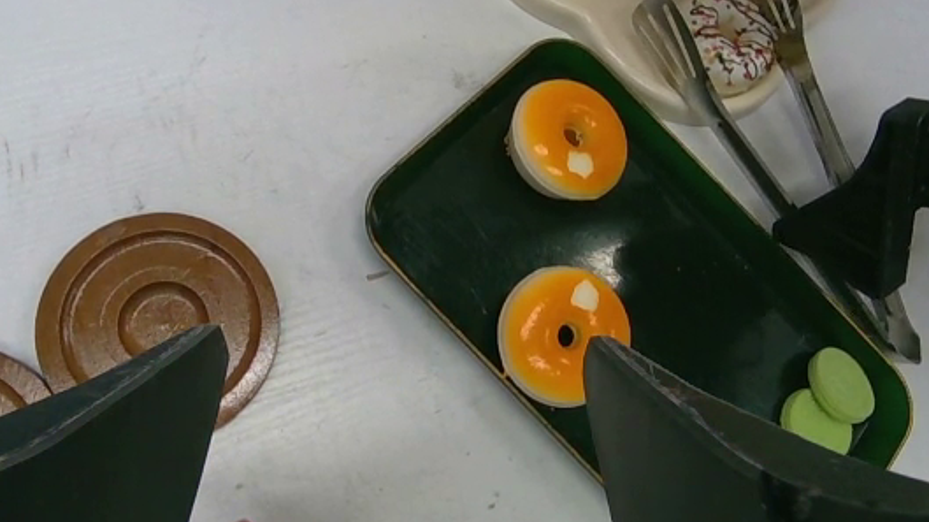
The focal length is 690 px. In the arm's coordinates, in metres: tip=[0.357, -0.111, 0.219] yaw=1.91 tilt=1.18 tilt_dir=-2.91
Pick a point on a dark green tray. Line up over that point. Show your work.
Dark green tray: at (727, 313)
Going straight down, the gripper lands at: (315, 414)
Error right in the image ≈ 0.236 m
Error up in the image ≈ 0.063 m
Image right, in the arm's axes = (cos(yaw), sin(yaw)) = (cos(1.91), sin(1.91)) = (-0.333, 0.943)
Image up, in the arm's axes = (-sin(yaw), cos(yaw)) = (-0.943, -0.333)
Move = error right × image right + error up × image up = 0.236 × (-0.333, 0.943) + 0.063 × (-0.943, -0.333) = (-0.138, 0.202) m
New position = tip + move = (0.357, -0.111) + (-0.138, 0.202) = (0.219, 0.091) m
Distance to move = √((-0.138)² + 0.202²) = 0.245 m
Lined up to begin with (within 0.02 m)? 0.245 ≥ 0.02, so no
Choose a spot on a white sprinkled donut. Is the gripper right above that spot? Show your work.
White sprinkled donut: at (734, 36)
Going straight down, the gripper lands at: (315, 414)
Error right in the image ≈ 0.239 m
Error up in the image ≈ 0.230 m
Image right, in the arm's axes = (cos(yaw), sin(yaw)) = (cos(1.91), sin(1.91)) = (-0.333, 0.943)
Image up, in the arm's axes = (-sin(yaw), cos(yaw)) = (-0.943, -0.333)
Move = error right × image right + error up × image up = 0.239 × (-0.333, 0.943) + 0.230 × (-0.943, -0.333) = (-0.296, 0.149) m
New position = tip + move = (0.357, -0.111) + (-0.296, 0.149) = (0.061, 0.038) m
Distance to move = √((-0.296)² + 0.149²) = 0.331 m
Lined up (within 0.02 m)? 0.331 ≥ 0.02, so no
